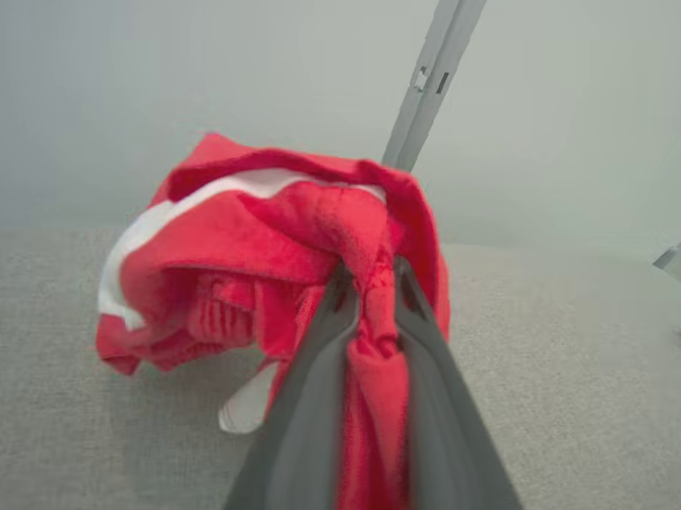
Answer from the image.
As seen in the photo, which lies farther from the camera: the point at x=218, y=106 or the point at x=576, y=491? The point at x=218, y=106
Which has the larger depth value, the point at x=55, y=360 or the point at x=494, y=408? The point at x=494, y=408
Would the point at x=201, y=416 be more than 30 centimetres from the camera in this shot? No
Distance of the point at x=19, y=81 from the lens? About 41.4 centimetres
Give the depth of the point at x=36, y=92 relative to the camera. About 42.7 centimetres
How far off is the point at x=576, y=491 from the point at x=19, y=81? About 65.7 centimetres
